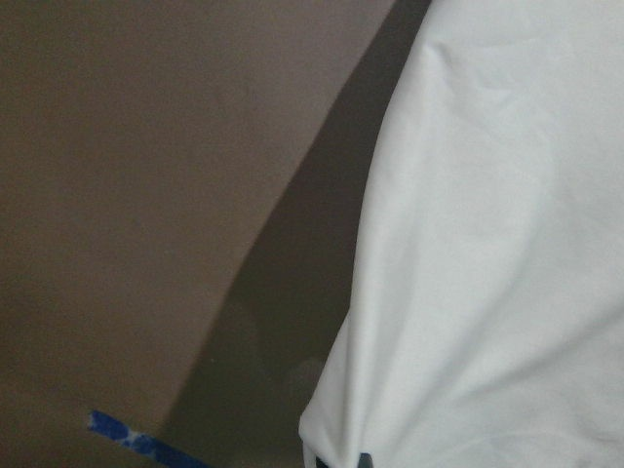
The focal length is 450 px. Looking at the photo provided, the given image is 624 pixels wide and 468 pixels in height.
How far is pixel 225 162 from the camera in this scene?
209 mm

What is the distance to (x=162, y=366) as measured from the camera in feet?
0.71

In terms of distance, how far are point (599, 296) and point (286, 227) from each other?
166 mm

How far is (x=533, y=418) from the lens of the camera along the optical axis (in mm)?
236

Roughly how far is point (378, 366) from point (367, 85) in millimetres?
125

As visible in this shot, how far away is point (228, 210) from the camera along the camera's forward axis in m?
0.21

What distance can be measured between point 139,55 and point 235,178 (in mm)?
68

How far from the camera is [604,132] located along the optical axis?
218 mm

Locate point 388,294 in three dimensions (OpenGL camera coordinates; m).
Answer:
(0.033, -0.025, -0.196)

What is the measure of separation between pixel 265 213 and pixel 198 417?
106 millimetres

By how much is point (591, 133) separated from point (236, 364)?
0.20m

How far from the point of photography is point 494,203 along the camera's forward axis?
0.746 feet

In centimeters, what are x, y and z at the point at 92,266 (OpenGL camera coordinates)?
(-10.1, -1.4, -20.9)

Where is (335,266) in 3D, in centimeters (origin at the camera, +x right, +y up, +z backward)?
(1.1, -1.4, -21.9)

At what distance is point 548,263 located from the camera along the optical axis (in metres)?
0.23

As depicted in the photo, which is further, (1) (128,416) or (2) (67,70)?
(1) (128,416)

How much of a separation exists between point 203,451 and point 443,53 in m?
0.22

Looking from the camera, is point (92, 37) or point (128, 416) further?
point (128, 416)

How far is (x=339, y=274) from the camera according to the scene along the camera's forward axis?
0.22 m

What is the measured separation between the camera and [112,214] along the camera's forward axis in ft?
0.68
